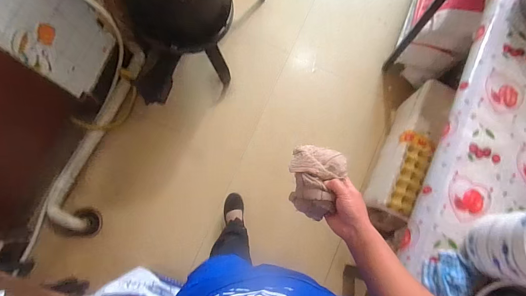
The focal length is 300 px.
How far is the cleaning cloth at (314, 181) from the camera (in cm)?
54.5
